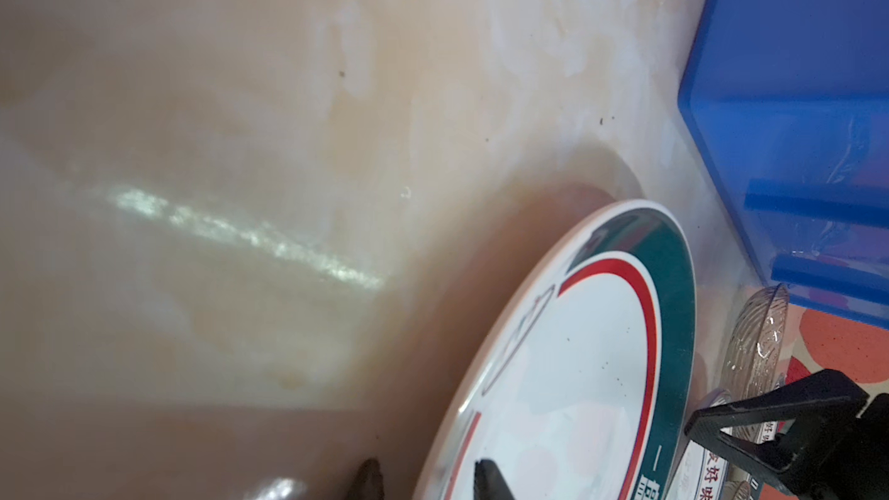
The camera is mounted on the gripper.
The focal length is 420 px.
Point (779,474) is 5.4 cm above the table.
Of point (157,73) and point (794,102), point (794,102) is higher.
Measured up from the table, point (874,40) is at 5.6 cm.
